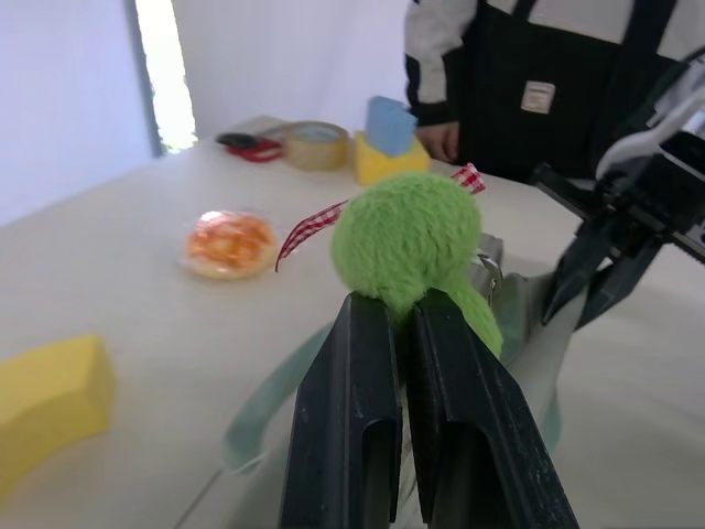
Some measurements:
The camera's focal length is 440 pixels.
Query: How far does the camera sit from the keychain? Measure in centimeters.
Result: around 8.9 cm
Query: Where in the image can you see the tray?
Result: not in frame
